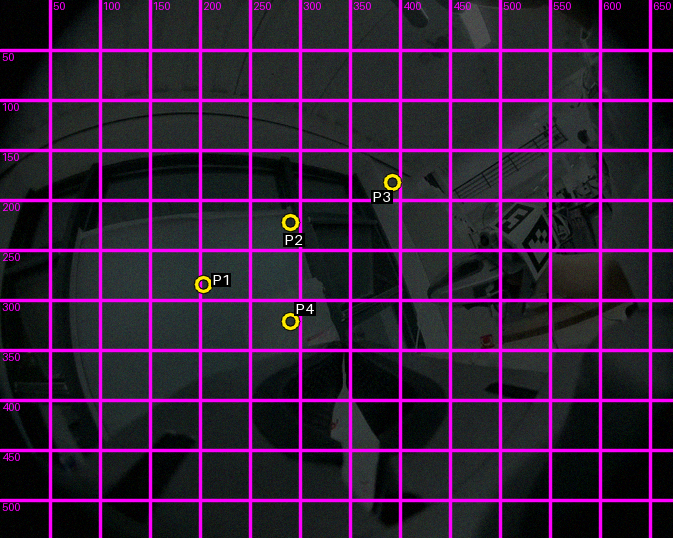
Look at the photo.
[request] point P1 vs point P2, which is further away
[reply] Looks like point P2.
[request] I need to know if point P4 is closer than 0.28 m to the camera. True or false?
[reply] false
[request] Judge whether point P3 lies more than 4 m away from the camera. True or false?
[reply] false
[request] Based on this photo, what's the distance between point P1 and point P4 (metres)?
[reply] It comes to 0.71 m.
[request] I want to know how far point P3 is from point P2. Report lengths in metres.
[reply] Roughly 1.42 m in a straight line.
